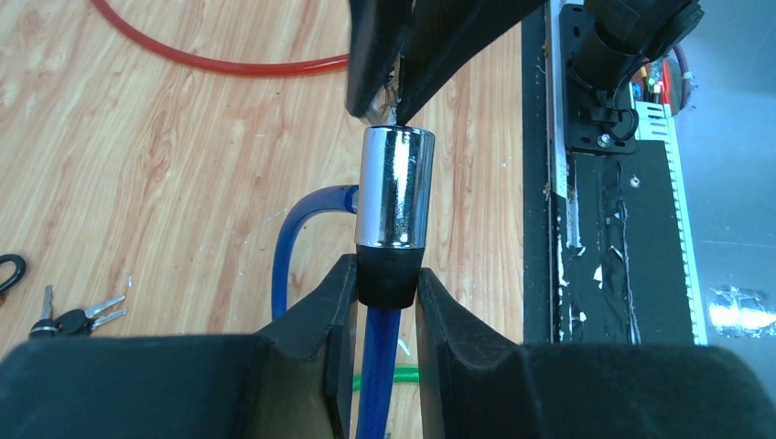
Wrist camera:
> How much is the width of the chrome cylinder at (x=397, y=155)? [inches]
0.9 in wide.
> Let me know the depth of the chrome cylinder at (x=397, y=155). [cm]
I'd estimate 12.3 cm.
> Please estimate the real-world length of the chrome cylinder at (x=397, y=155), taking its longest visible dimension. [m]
About 0.038 m, I think.
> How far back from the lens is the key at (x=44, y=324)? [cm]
I'd say 32.7 cm.
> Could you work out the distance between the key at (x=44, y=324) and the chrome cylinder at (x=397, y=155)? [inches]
14.7 in or so.
